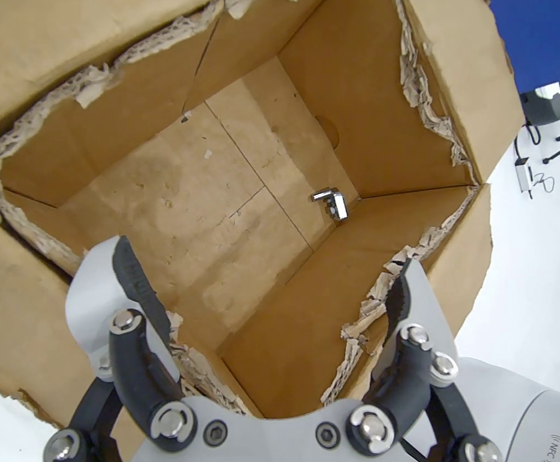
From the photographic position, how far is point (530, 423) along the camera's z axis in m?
0.30

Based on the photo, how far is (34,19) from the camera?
0.09m

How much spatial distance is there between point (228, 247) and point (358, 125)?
190mm

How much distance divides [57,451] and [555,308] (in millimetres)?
4301

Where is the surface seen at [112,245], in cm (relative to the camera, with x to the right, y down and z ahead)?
(-6.1, 0.5, 9.2)

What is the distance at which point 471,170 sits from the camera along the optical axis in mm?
244

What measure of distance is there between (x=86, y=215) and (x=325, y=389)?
0.794 feet

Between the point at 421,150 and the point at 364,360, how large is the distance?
202mm

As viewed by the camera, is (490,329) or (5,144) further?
(490,329)

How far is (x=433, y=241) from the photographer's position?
0.23 metres

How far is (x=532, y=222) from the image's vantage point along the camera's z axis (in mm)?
2446

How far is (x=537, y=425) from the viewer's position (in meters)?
0.29

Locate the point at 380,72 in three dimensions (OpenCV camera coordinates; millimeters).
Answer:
(88, -139, 240)

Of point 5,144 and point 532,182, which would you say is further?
point 532,182

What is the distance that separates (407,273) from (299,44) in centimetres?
26.4

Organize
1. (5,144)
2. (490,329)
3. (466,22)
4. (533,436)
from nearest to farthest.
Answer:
(5,144) → (466,22) → (533,436) → (490,329)

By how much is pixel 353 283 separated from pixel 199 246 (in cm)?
15.6

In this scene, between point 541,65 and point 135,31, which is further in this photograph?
point 541,65

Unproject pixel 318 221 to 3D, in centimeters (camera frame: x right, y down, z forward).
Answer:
(4.8, -1.1, 33.6)

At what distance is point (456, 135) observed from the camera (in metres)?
0.23

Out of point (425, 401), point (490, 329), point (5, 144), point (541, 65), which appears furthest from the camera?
point (490, 329)

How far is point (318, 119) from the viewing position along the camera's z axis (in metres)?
0.32

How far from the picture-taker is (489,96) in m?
0.25
